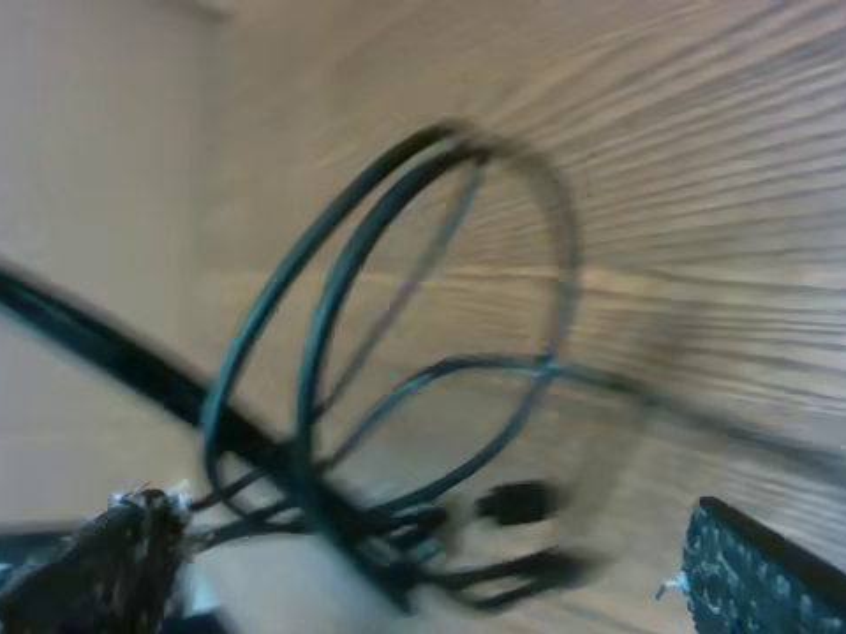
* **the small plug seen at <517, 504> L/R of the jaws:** right
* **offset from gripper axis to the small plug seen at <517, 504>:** right by 4.4 centimetres; down by 17.0 centimetres
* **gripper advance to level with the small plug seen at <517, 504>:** 18.8 centimetres
